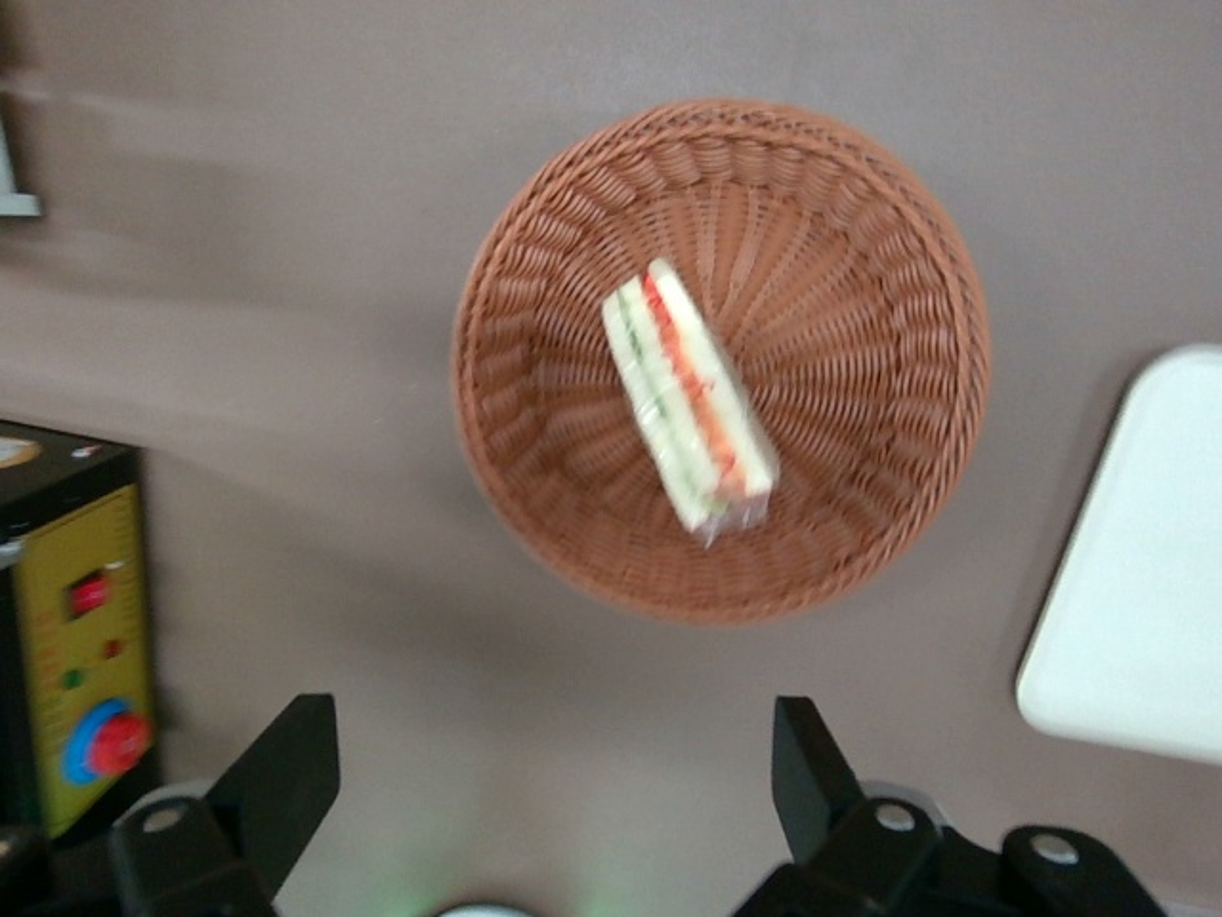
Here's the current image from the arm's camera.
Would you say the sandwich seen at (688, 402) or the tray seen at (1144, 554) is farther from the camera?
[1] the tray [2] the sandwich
[1]
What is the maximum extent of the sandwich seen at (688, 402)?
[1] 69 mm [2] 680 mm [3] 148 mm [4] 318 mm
[3]
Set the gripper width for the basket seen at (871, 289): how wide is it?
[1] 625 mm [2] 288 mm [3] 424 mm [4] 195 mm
[2]
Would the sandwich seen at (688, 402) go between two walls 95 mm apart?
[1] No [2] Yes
[2]
